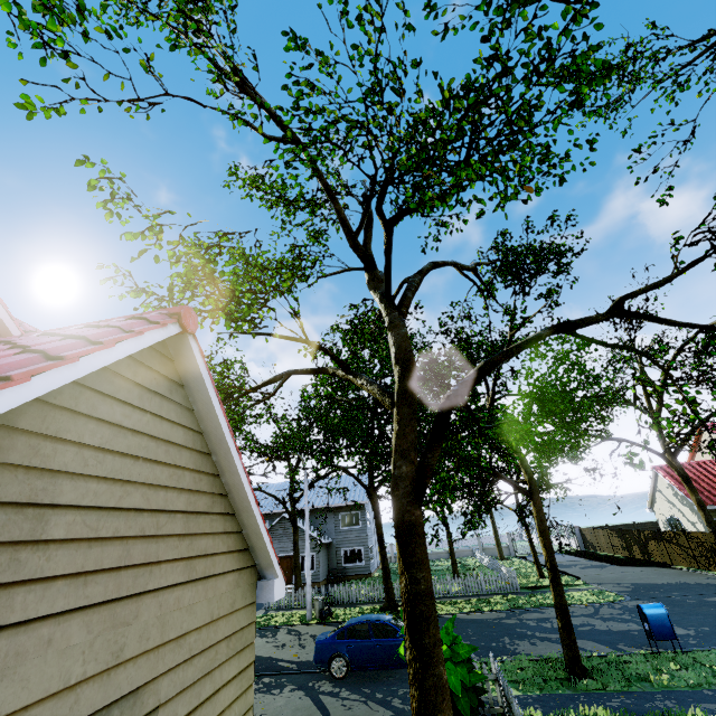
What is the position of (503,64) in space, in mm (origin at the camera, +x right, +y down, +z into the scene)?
(1679, -3377, 4117)

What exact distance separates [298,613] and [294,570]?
4.55 metres

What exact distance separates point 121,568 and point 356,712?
361 inches

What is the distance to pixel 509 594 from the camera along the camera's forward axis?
20016mm

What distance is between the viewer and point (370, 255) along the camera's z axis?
25.4 ft

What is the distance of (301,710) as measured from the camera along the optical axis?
9.30 m

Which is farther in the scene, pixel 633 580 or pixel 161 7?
pixel 633 580

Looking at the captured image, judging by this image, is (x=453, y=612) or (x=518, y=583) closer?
(x=453, y=612)

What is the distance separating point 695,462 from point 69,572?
1644 inches

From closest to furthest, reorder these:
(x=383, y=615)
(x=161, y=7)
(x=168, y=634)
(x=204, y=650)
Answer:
(x=168, y=634), (x=204, y=650), (x=161, y=7), (x=383, y=615)

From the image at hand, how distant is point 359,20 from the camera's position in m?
4.72

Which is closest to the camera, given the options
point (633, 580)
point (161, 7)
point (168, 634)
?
point (168, 634)

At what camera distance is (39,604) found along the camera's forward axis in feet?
8.50

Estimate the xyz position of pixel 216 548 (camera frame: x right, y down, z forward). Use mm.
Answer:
(-1916, 2583, 4848)

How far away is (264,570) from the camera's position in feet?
19.4

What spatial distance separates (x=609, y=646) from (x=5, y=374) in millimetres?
17197

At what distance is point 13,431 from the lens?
2607 mm

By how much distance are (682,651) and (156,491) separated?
49.9 ft

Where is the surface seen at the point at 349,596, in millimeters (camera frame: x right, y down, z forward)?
(-567, 16127, 24172)

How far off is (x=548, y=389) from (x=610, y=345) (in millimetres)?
7930

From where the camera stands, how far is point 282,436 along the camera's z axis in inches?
687

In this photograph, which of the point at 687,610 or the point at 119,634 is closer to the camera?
the point at 119,634

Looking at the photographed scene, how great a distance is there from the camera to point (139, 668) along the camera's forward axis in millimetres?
3328
